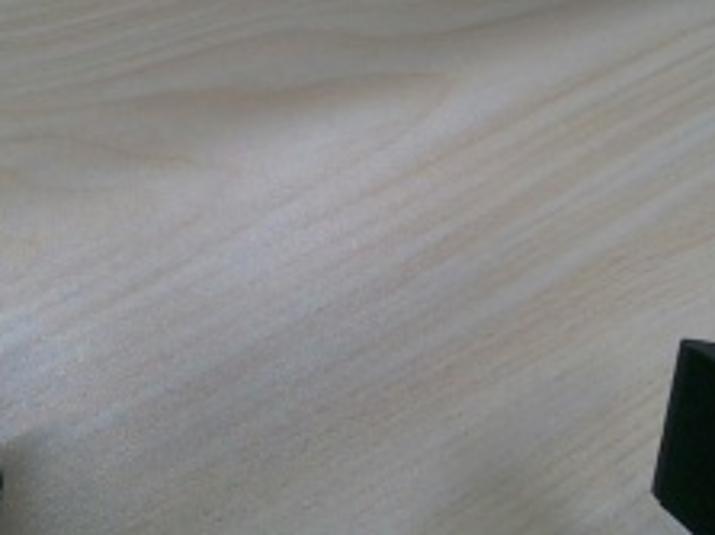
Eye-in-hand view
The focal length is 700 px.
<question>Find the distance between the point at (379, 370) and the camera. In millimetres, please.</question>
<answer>172 millimetres</answer>
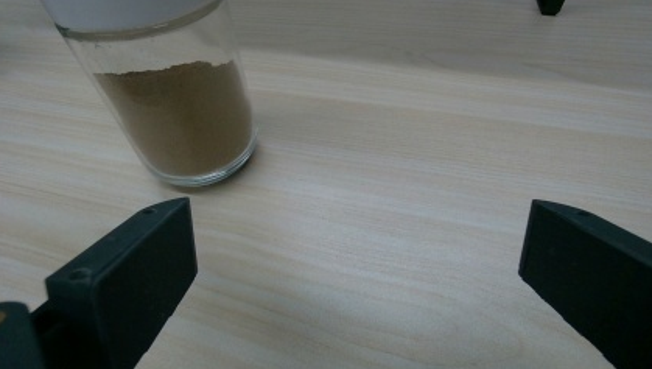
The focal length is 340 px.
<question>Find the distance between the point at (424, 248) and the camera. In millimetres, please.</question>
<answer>111 millimetres</answer>
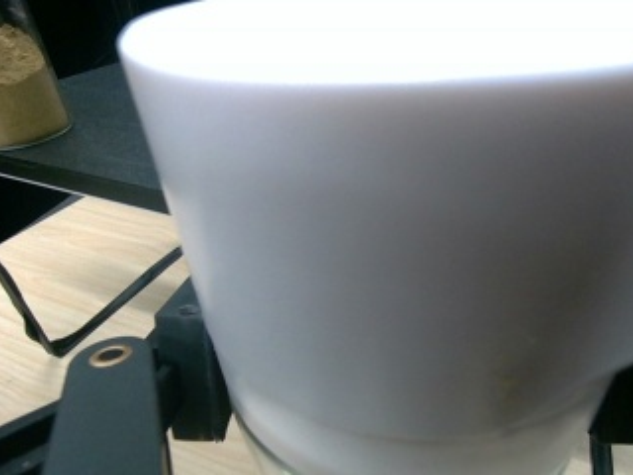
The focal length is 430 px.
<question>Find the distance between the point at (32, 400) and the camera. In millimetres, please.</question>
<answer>379 millimetres</answer>
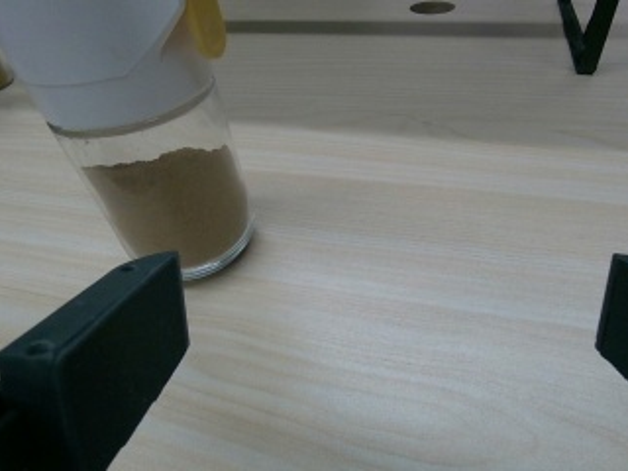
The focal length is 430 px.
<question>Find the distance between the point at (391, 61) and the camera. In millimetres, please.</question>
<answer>292 millimetres</answer>
